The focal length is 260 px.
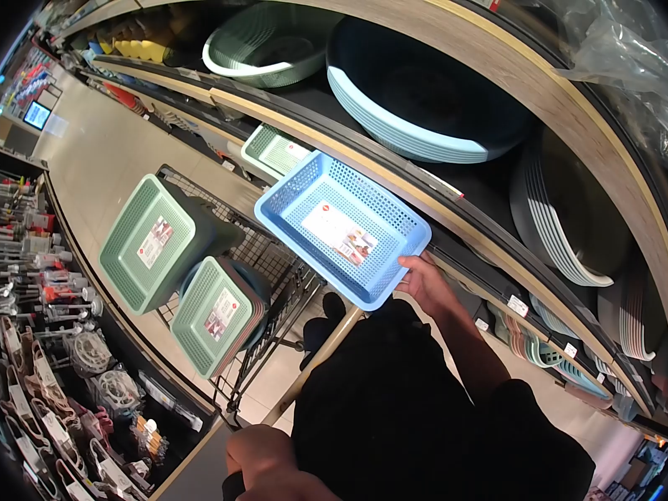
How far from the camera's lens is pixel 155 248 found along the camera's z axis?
58.3 cm

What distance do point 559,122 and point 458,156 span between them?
0.530 ft

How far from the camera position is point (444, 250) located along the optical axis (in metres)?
0.671

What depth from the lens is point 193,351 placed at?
0.580 metres

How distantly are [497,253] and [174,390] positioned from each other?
1801 millimetres

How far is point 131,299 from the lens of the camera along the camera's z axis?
20.41 inches

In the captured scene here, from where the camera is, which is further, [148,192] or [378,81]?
[148,192]

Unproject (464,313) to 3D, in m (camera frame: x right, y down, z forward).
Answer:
(0.216, 0.105, 0.379)

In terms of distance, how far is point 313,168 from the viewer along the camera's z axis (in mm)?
492

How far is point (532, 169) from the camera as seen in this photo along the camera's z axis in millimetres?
252

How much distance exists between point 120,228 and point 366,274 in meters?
0.649

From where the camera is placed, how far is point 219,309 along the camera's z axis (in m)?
0.622

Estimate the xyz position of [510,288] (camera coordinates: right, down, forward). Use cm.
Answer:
(53.5, 11.4, 64.1)

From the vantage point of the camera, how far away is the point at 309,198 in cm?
51.3

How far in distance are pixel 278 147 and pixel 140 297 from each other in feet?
1.949

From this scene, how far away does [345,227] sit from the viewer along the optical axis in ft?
1.652

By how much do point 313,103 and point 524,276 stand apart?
0.491 metres

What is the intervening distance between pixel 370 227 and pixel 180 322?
1.876ft

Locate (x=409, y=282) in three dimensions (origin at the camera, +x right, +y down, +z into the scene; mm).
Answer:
(145, 61, 477)
